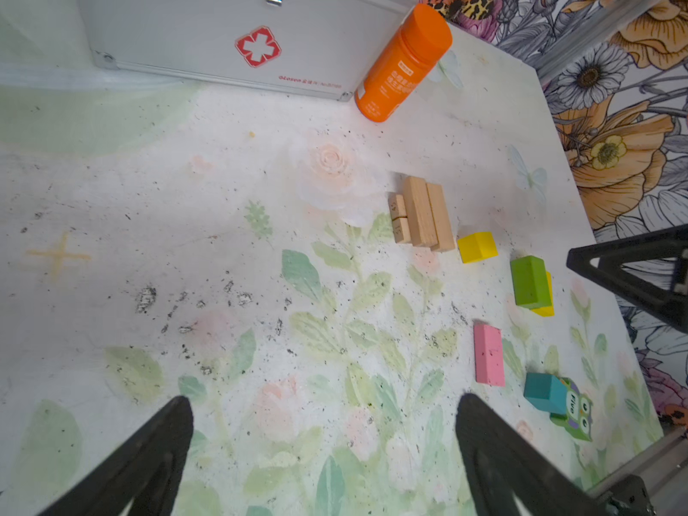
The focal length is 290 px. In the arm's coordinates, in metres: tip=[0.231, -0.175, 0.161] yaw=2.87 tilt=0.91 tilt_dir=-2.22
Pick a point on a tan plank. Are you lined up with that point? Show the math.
Tan plank: at (415, 192)
Going straight down, the gripper lands at: (238, 388)
Offset right in the picture ≈ 0.170 m
Offset up in the picture ≈ 0.185 m
Picture right, in the arm's axes = (cos(yaw), sin(yaw)) = (cos(2.87), sin(2.87)) = (-0.963, 0.268)
Picture up, in the arm's axes = (-sin(yaw), cos(yaw)) = (-0.268, -0.963)
Move = offset right × picture right + offset up × picture up = 0.170 × (-0.963, 0.268) + 0.185 × (-0.268, -0.963) = (-0.213, -0.133) m
New position = tip + move = (0.231, -0.175) + (-0.213, -0.133) = (0.018, -0.308) m
Distance to move = √((-0.213)² + (-0.133)²) = 0.251 m
Lined up (within 0.02 m)? 0.251 ≥ 0.02, so no
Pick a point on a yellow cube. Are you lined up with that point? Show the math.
Yellow cube: at (475, 246)
Going straight down, the gripper lands at: (238, 388)
Offset right in the picture ≈ 0.265 m
Offset up in the picture ≈ 0.142 m
Picture right, in the arm's axes = (cos(yaw), sin(yaw)) = (cos(2.87), sin(2.87)) = (-0.963, 0.268)
Picture up, in the arm's axes = (-sin(yaw), cos(yaw)) = (-0.268, -0.963)
Move = offset right × picture right + offset up × picture up = 0.265 × (-0.963, 0.268) + 0.142 × (-0.268, -0.963) = (-0.293, -0.066) m
New position = tip + move = (0.231, -0.175) + (-0.293, -0.066) = (-0.062, -0.241) m
Distance to move = √((-0.293)² + (-0.066)²) = 0.300 m
Lined up (within 0.02 m)? 0.300 ≥ 0.02, so no
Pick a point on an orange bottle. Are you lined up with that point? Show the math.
Orange bottle: at (421, 41)
Going straight down, the gripper lands at: (238, 388)
Offset right in the picture ≈ 0.124 m
Offset up in the picture ≈ 0.287 m
Picture right, in the arm's axes = (cos(yaw), sin(yaw)) = (cos(2.87), sin(2.87)) = (-0.963, 0.268)
Picture up, in the arm's axes = (-sin(yaw), cos(yaw)) = (-0.268, -0.963)
Move = offset right × picture right + offset up × picture up = 0.124 × (-0.963, 0.268) + 0.287 × (-0.268, -0.963) = (-0.196, -0.243) m
New position = tip + move = (0.231, -0.175) + (-0.196, -0.243) = (0.035, -0.418) m
Distance to move = √((-0.196)² + (-0.243)²) = 0.312 m
Lined up (within 0.02 m)? 0.312 ≥ 0.02, so no
